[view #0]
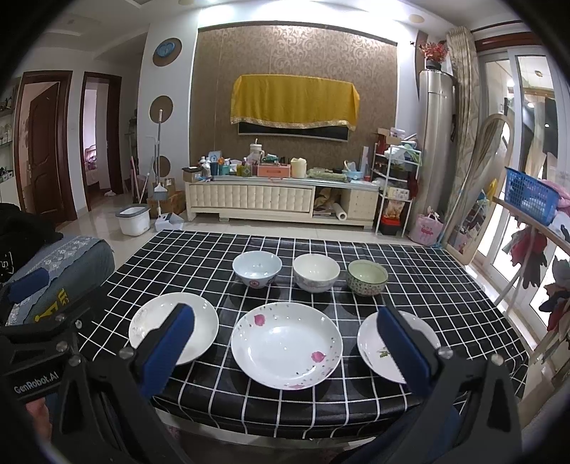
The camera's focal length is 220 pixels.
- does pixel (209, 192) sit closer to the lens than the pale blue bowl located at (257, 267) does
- Nope.
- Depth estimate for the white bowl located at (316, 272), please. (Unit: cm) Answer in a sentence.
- The distance from the camera to the white bowl located at (316, 272) is 54.1 cm.
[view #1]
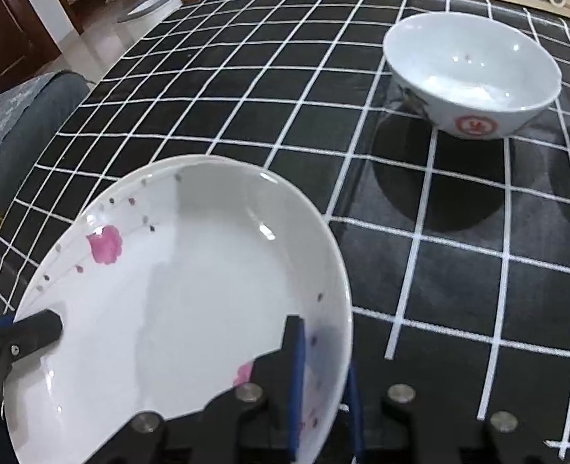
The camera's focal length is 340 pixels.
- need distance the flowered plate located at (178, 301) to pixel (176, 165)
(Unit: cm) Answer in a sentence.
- The vector from the flowered plate located at (178, 301) to pixel (176, 165) has a length of 6.7 cm.
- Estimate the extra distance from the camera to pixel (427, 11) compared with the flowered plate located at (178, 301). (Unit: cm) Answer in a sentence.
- The extra depth of pixel (427, 11) over the flowered plate located at (178, 301) is 13.4 cm.
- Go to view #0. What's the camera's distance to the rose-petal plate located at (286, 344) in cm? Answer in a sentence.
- The range from the camera to the rose-petal plate located at (286, 344) is 36.0 cm.
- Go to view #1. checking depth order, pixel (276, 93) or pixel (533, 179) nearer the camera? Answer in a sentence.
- Between pixel (276, 93) and pixel (533, 179), the one that comes first in depth is pixel (533, 179).
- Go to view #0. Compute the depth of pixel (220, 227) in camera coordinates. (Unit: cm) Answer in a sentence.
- Pixel (220, 227) has a depth from the camera of 182.1 cm.
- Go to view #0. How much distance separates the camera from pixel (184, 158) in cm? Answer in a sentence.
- The estimated depth of pixel (184, 158) from the camera is 198.2 cm.
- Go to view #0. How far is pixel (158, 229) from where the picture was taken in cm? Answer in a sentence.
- Pixel (158, 229) lies at roughly 166.3 cm from the camera.
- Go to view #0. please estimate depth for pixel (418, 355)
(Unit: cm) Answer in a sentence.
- From where the picture was taken, pixel (418, 355) is about 6.9 cm away.
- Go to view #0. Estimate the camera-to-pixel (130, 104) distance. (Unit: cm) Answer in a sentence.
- From the lens, pixel (130, 104) is about 226.7 cm away.
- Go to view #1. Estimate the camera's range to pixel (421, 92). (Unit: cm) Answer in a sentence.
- From where the picture was taken, pixel (421, 92) is about 15.3 cm away.
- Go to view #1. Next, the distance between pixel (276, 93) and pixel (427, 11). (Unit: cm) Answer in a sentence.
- The segment joining pixel (276, 93) and pixel (427, 11) has a length of 20.8 cm.
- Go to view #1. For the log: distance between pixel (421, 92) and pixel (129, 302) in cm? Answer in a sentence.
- The distance from pixel (421, 92) to pixel (129, 302) is 18.6 cm.
